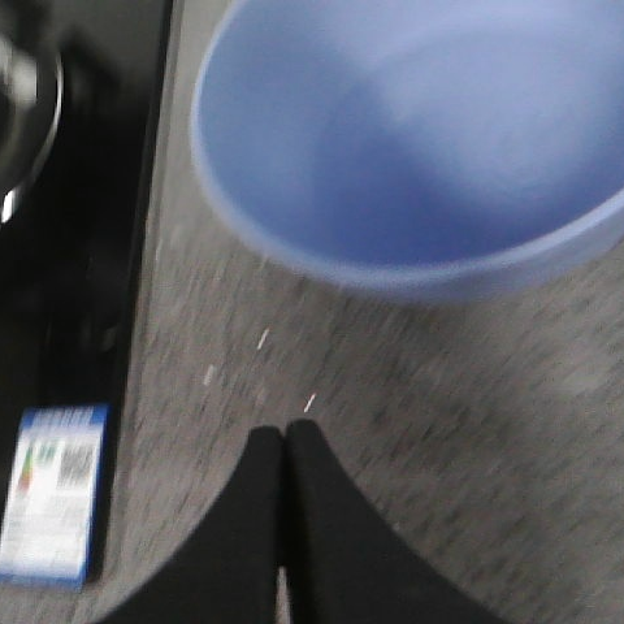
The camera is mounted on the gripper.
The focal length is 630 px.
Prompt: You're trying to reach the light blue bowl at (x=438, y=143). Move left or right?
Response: Right, no doubt.

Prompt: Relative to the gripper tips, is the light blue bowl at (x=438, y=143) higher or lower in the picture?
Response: The light blue bowl at (x=438, y=143) is higher in the picture.

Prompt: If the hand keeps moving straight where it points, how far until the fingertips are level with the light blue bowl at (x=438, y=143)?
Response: 14.4 cm from the fingertips.

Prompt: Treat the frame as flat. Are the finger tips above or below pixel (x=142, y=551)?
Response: In the frame, the finger tips are above pixel (x=142, y=551).

